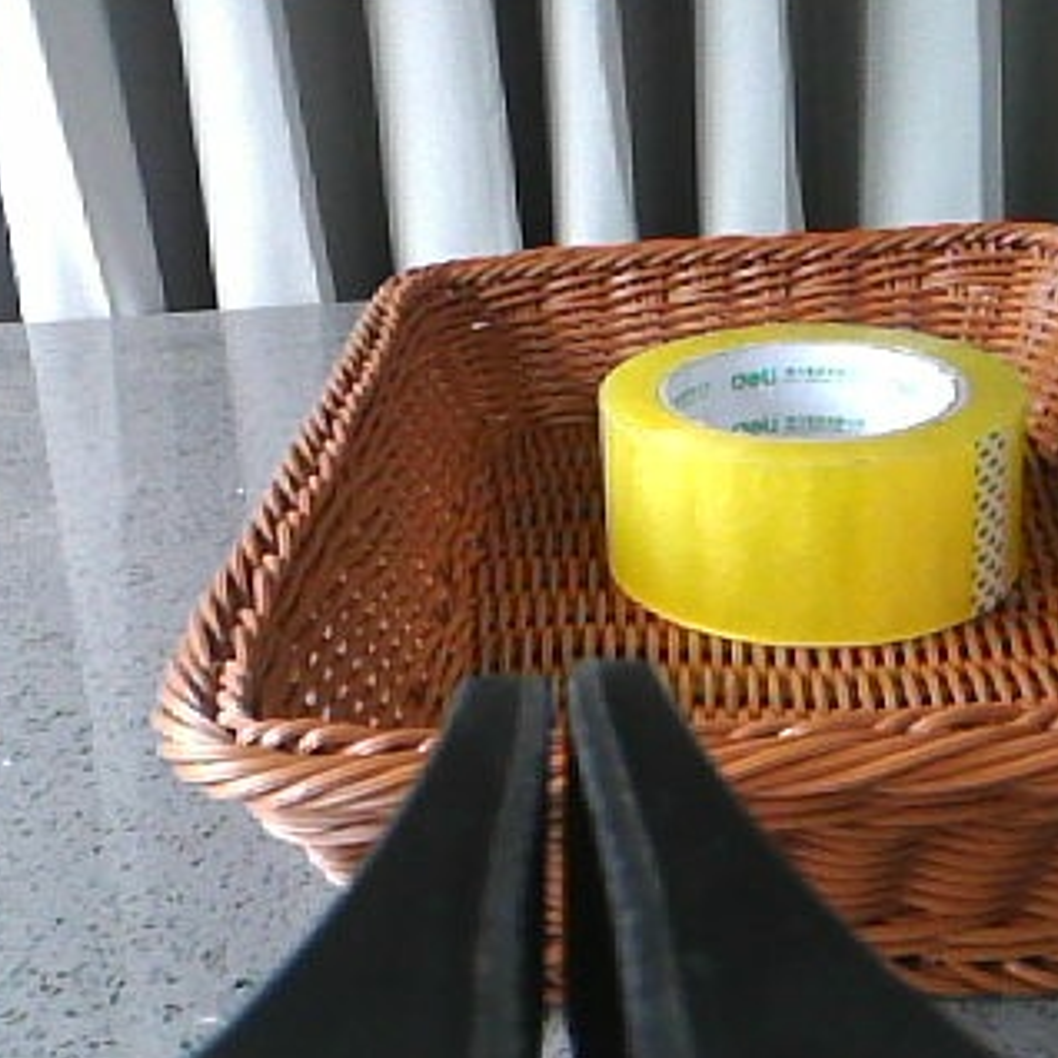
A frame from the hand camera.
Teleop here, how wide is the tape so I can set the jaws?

The span of the tape from edge to edge is 10.4 centimeters.

